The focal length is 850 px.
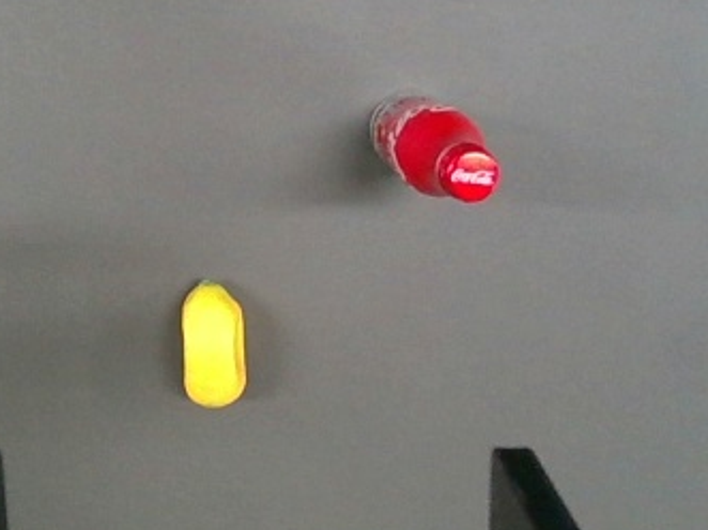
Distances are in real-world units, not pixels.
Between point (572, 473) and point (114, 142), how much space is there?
1.432 feet

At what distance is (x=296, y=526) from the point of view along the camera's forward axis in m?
0.679

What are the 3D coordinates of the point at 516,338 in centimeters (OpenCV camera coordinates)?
(12.1, 5.4, 65.4)

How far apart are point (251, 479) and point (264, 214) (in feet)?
0.682

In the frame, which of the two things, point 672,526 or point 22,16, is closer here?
point 22,16

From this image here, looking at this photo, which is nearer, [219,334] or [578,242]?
[219,334]

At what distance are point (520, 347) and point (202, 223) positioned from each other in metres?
0.255

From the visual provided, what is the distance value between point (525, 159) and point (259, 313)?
0.221 m

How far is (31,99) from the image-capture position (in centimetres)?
56.0

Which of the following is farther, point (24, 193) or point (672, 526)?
point (672, 526)

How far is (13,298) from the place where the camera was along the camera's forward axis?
0.599 m

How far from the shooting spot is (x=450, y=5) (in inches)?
22.77

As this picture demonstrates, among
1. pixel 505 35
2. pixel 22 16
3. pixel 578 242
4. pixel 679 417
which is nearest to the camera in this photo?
pixel 22 16

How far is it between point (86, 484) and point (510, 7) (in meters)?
0.467

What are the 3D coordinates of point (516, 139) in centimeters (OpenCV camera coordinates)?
(11.6, -9.0, 60.9)

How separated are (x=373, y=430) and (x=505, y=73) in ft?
0.931

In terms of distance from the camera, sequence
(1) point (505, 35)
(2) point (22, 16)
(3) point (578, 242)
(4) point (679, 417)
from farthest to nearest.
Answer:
1. (4) point (679, 417)
2. (3) point (578, 242)
3. (1) point (505, 35)
4. (2) point (22, 16)

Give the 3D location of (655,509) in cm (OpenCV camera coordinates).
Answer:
(23.6, 19.1, 71.8)

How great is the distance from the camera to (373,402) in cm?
65.5

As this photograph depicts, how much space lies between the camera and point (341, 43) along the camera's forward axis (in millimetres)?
576

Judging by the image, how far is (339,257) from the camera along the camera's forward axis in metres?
0.617

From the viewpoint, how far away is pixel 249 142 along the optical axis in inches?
23.08

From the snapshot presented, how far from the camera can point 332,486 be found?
26.44 inches
